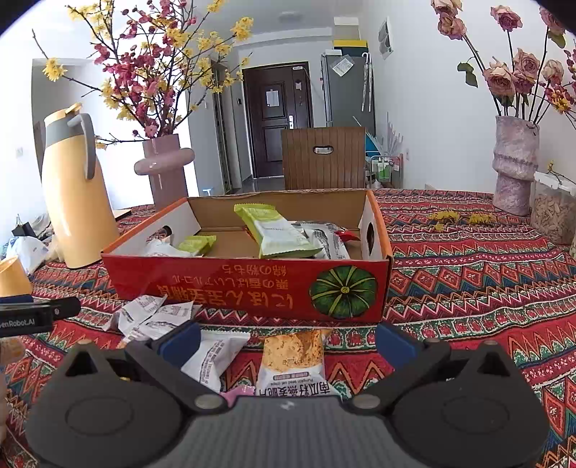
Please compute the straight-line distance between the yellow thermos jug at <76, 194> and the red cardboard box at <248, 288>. 38.9 centimetres
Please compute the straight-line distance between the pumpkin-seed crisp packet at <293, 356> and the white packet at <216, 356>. 5.6 centimetres
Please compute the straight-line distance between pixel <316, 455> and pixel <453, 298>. 27.7 centimetres
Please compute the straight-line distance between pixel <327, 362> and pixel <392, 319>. 8.2 centimetres
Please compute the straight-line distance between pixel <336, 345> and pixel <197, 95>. 324.9 centimetres
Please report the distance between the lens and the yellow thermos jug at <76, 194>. 35.7 centimetres
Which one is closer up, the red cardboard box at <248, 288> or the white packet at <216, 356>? the white packet
